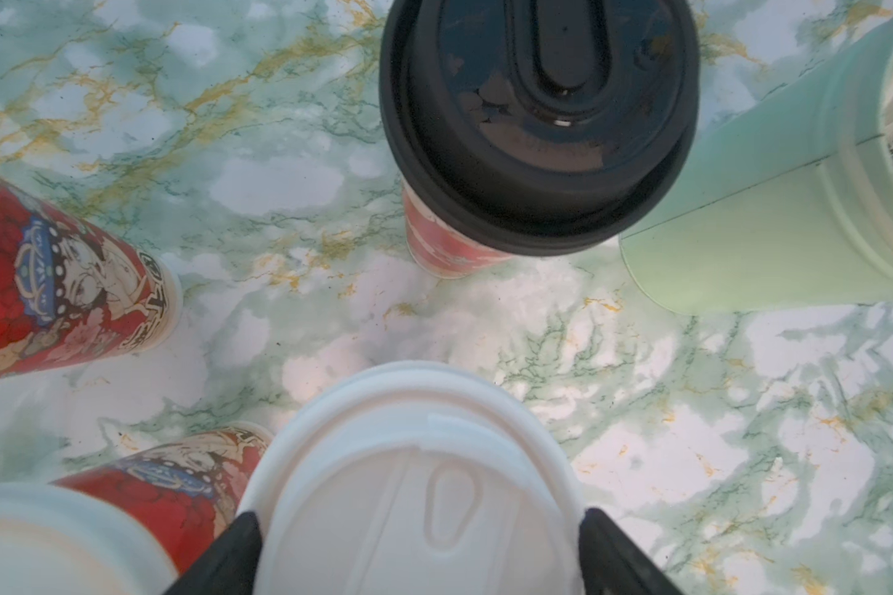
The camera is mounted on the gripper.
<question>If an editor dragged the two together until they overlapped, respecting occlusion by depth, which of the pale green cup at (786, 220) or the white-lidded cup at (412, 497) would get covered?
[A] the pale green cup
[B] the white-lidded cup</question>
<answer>[A] the pale green cup</answer>
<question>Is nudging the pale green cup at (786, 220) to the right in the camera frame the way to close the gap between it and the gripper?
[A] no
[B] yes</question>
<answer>[A] no</answer>
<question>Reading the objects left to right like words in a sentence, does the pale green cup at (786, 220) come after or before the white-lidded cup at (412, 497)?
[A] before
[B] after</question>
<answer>[B] after</answer>
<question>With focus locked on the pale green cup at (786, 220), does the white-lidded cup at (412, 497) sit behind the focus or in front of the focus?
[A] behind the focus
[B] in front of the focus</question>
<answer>[B] in front of the focus</answer>
